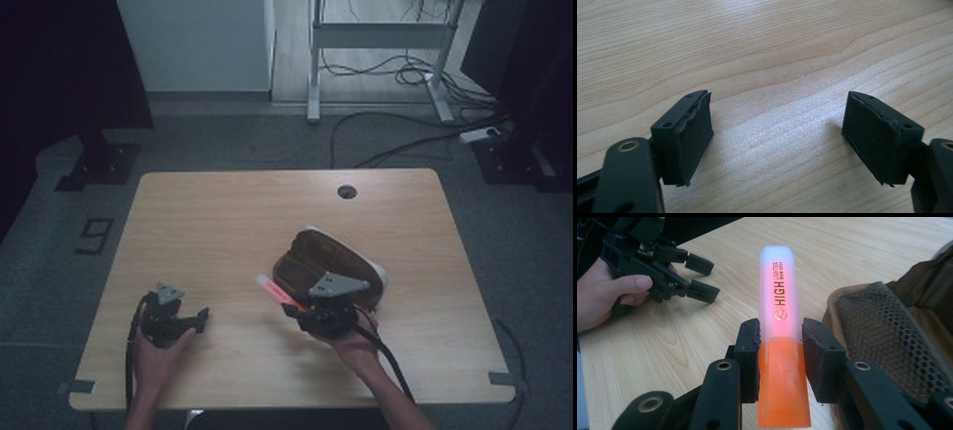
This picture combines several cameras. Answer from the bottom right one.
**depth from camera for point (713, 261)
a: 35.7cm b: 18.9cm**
a

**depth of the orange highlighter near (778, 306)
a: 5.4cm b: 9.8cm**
b

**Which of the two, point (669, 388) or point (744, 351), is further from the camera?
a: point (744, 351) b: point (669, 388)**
b

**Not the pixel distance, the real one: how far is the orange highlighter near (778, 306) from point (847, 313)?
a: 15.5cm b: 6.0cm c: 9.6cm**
c

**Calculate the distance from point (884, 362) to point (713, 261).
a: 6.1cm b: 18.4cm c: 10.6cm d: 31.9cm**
d

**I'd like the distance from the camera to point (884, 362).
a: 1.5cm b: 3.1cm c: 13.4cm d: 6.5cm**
c

